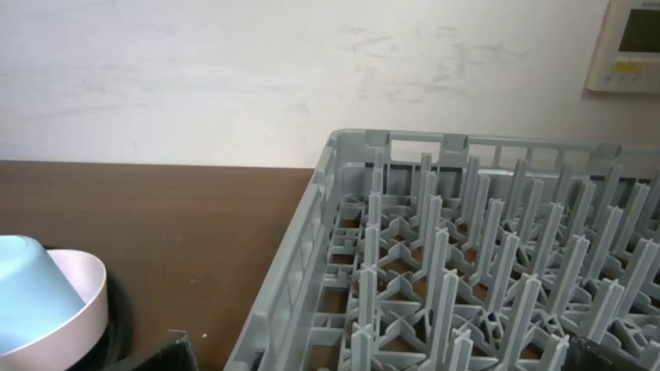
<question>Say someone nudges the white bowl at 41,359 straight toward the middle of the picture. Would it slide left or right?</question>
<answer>Right.</answer>
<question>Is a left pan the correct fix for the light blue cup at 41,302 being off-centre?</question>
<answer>Yes.</answer>
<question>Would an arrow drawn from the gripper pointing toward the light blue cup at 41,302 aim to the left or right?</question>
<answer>Left.</answer>
